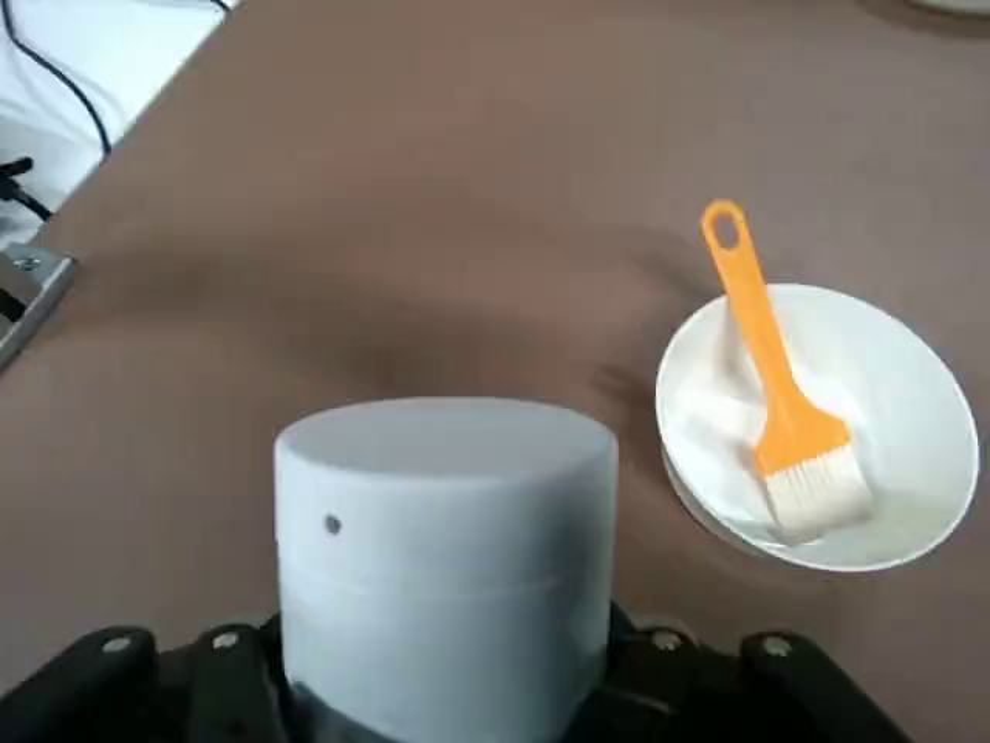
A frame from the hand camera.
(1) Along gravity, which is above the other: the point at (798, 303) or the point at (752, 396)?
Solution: It's the point at (798, 303).
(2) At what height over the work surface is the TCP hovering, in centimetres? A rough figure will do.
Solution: I'd estimate 10 cm.
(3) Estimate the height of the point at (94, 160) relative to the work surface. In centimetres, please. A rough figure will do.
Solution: It's 0 cm up.
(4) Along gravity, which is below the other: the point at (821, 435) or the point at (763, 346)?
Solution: The point at (821, 435) is lower.
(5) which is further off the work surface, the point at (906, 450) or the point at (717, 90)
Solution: The point at (906, 450) is higher.
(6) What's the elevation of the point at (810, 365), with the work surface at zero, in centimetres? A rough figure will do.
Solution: It's 3 cm up.
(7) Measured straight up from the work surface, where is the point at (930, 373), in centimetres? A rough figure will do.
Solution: It's 5 cm up.
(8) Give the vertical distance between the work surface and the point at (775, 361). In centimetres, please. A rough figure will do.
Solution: It's 4 cm up.
